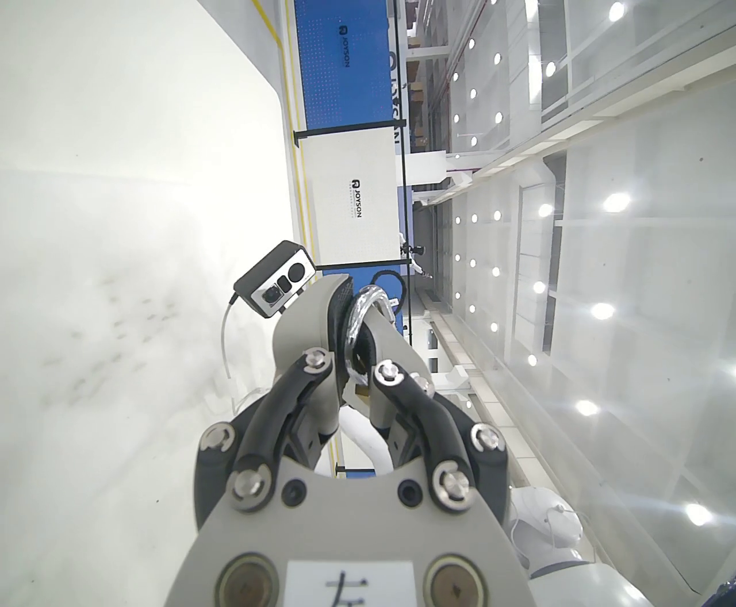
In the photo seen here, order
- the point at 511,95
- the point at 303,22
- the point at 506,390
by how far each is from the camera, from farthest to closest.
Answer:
the point at 506,390
the point at 511,95
the point at 303,22

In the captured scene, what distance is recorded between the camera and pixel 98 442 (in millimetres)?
172

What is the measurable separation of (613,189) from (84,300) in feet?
18.533

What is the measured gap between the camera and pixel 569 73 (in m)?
3.925

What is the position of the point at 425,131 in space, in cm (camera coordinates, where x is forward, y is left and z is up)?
(664.8, -169.6, 423.2)

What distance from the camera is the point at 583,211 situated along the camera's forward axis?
4246 mm

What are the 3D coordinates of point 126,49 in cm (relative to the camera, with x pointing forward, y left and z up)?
(18.8, 17.7, 19.5)

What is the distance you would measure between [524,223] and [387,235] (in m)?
3.751

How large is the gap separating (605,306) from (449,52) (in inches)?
243.60

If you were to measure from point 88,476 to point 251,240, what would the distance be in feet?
1.064

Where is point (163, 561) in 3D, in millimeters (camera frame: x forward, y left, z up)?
(224, 173, -231)

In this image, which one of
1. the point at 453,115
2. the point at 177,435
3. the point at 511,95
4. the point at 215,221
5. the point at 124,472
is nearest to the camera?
the point at 124,472

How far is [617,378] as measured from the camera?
145.42 inches

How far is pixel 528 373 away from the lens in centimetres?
528.1

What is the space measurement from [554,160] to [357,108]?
4131 mm

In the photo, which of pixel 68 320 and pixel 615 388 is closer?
pixel 68 320

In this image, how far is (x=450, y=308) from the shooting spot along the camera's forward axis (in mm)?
7292

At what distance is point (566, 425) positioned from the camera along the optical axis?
4508 millimetres

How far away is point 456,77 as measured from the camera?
6046 mm

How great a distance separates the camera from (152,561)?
0.212 meters

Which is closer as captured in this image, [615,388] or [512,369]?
[615,388]

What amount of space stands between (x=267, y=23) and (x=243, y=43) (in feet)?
2.040

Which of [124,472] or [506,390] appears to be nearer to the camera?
[124,472]
